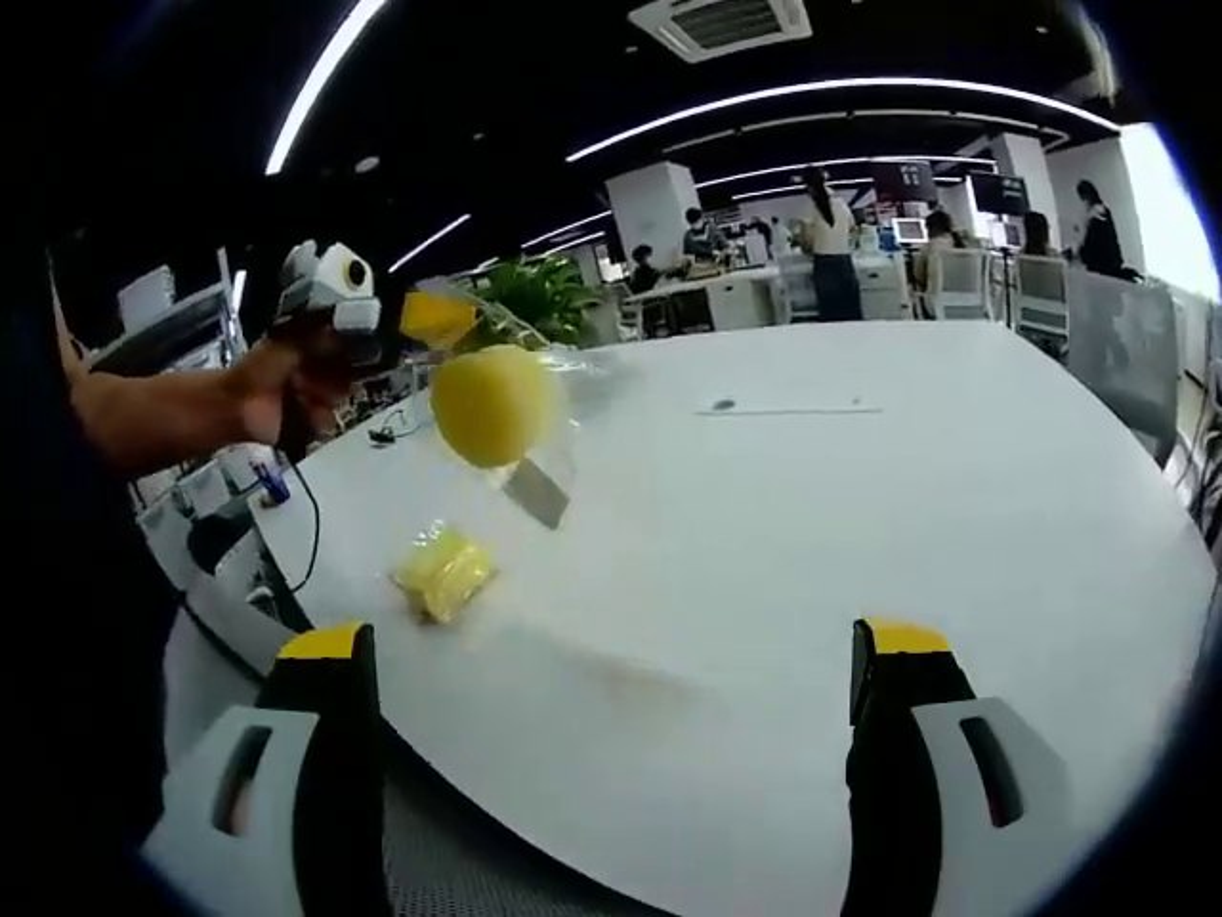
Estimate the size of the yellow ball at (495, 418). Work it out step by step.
Actual span ≈ 7.6 cm
Endpoints: (495, 344), (495, 469)
Span in pixels = 469 − 344 = 125 px
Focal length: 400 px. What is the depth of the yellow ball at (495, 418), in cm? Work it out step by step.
Distance from the camera = focal length × actual span ÷ span in pixels = 400 × 7.6 ÷ 125 = 24.3 cm
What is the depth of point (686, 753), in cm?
18.2
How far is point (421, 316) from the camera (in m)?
0.22
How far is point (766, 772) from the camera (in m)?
0.16
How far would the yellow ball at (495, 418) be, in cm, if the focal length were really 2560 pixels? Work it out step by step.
Distance from the camera = focal length × actual span ÷ span in pixels = 2560 × 7.6 ÷ 125 = 155.6 cm
